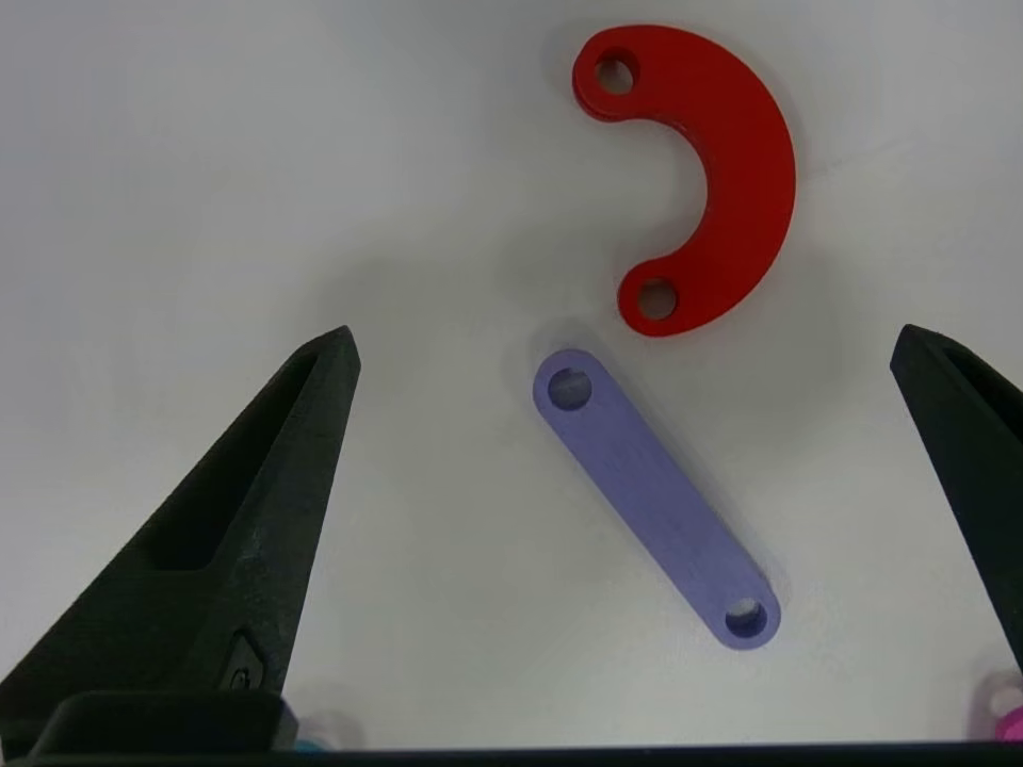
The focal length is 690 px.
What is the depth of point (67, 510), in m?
0.171
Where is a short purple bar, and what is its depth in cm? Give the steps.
Pixel: (656, 496)
Endpoints: (547, 357), (767, 642)
Size in pixels = √((767 - 547)² + (642 - 357)²) = 360 px
True size ≈ 8.8 cm
Depth = focal length · true size / size in pixels = 690 · 8.8 / 360 = 16.9 cm
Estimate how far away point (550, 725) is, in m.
0.178
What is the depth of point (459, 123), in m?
0.160
